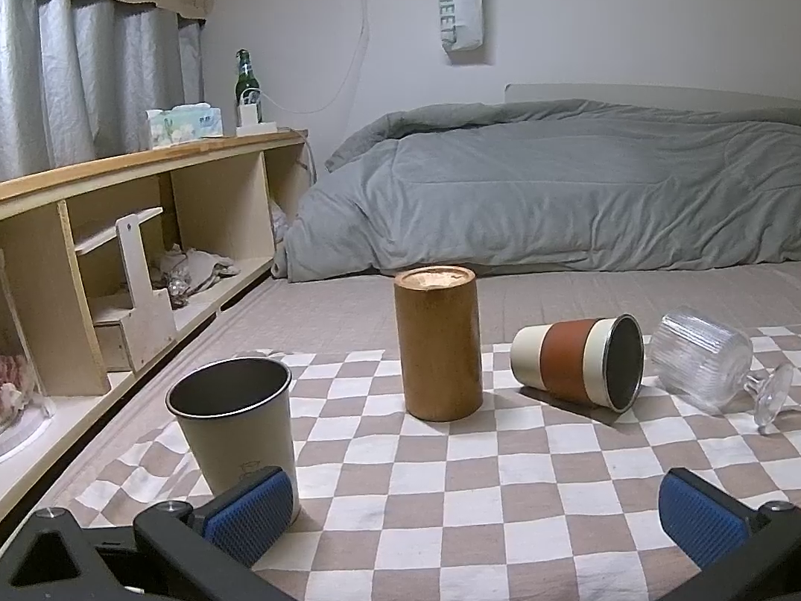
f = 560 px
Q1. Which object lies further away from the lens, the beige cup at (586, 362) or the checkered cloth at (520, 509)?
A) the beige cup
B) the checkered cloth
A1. A

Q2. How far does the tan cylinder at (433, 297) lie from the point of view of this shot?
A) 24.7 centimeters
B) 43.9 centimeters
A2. B

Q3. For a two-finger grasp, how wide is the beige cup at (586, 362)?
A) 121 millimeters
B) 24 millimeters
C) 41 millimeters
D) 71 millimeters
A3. D

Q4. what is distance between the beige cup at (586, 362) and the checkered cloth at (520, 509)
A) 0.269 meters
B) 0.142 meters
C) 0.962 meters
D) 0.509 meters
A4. B

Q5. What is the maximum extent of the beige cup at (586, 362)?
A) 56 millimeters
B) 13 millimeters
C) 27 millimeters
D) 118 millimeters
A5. D

